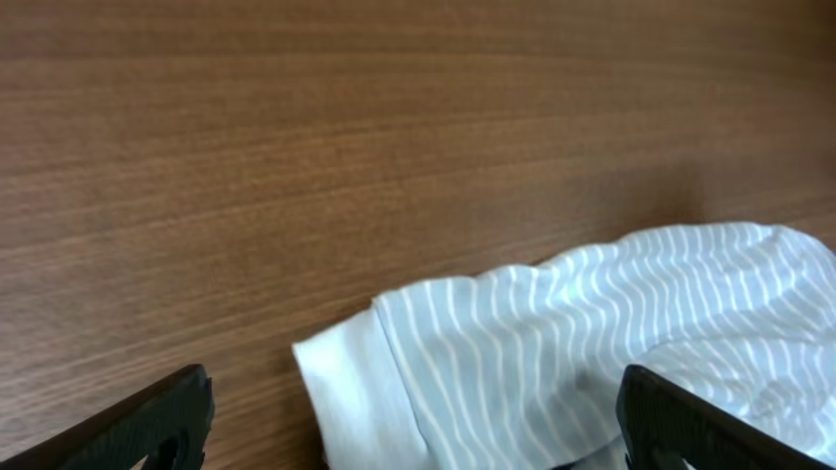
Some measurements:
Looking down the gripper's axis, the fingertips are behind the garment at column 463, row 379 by 5.4 centimeters.
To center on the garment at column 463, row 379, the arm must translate right.
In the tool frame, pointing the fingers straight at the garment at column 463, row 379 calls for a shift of 1.8 centimeters right and 5.2 centimeters down.
